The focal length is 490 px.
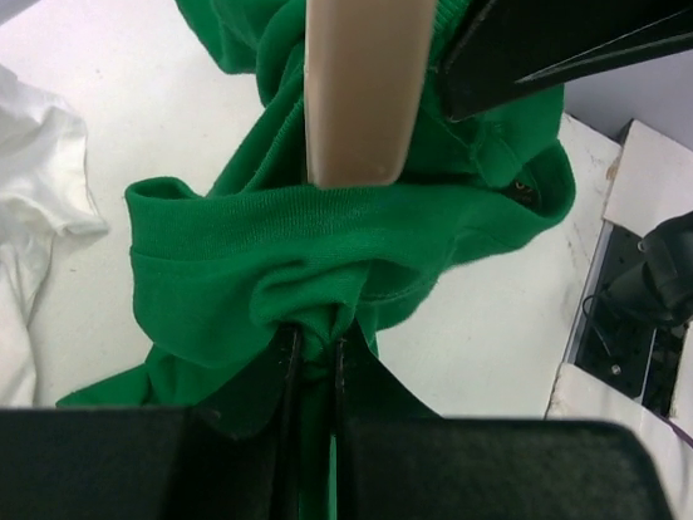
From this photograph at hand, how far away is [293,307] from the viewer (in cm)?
12.5

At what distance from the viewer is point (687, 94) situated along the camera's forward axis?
2.041 ft

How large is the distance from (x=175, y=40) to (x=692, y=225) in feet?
1.883

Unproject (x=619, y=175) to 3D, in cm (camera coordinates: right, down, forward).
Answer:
(35.3, -11.0, 62.9)

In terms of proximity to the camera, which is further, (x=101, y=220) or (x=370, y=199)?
(x=101, y=220)

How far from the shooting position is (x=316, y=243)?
0.406 ft

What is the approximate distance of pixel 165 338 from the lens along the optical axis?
0.514 feet

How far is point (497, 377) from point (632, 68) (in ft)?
1.491

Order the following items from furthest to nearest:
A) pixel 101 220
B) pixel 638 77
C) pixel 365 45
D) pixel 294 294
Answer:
1. pixel 638 77
2. pixel 101 220
3. pixel 294 294
4. pixel 365 45

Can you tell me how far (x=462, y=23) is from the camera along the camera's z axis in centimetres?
9.3

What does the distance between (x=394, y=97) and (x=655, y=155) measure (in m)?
0.703

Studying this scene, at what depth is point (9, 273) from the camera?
38.3 cm

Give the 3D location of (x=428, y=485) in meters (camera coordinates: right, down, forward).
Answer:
(0.005, 0.015, 0.032)

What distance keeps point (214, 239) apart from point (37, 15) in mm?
585

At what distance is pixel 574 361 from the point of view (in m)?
0.500

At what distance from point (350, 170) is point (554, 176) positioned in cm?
8.1

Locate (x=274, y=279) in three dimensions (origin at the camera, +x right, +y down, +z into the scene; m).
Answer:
(-0.019, 0.005, 0.127)

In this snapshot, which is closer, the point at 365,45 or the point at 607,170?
the point at 365,45

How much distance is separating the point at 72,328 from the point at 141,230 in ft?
1.055

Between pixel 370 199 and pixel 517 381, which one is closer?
pixel 370 199

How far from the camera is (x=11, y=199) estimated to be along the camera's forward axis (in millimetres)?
396

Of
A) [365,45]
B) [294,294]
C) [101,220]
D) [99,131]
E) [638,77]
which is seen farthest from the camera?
[638,77]

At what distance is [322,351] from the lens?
0.401ft
